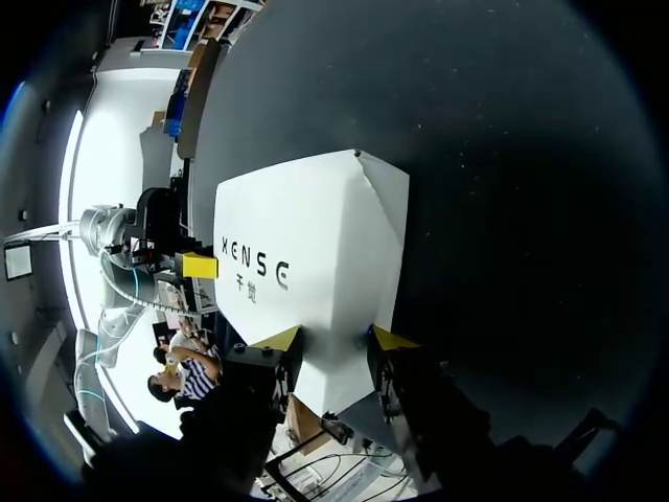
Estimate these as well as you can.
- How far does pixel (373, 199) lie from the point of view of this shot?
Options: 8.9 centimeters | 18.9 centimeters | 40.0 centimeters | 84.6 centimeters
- 8.9 centimeters
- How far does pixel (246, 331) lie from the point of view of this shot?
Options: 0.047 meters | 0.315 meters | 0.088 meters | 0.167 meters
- 0.167 meters
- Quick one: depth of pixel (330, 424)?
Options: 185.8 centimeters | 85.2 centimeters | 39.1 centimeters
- 85.2 centimeters
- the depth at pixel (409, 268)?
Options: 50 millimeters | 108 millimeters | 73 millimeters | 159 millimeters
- 108 millimeters
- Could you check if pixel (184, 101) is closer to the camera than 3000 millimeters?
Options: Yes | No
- Yes
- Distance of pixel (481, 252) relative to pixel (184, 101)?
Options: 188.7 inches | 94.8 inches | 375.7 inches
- 94.8 inches
